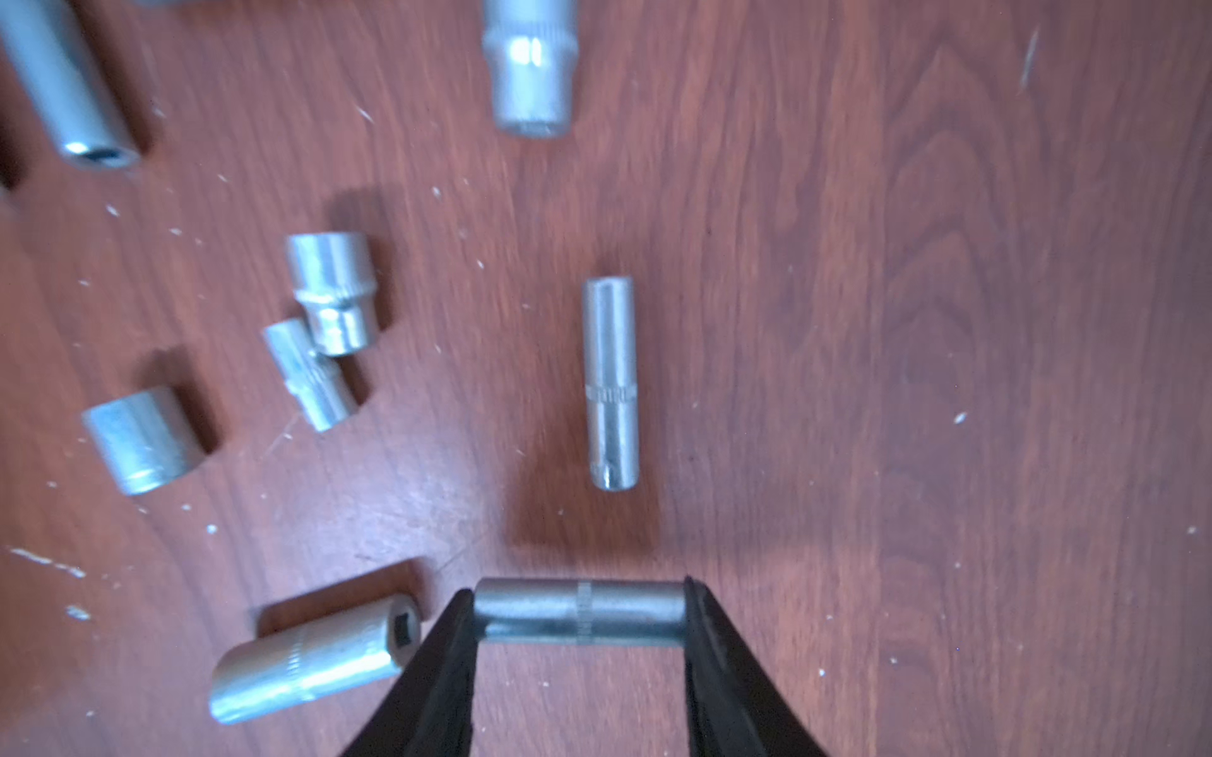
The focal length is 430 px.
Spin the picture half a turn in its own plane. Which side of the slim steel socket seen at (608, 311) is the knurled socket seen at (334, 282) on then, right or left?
right

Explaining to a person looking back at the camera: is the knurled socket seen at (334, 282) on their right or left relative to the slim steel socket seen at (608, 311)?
right

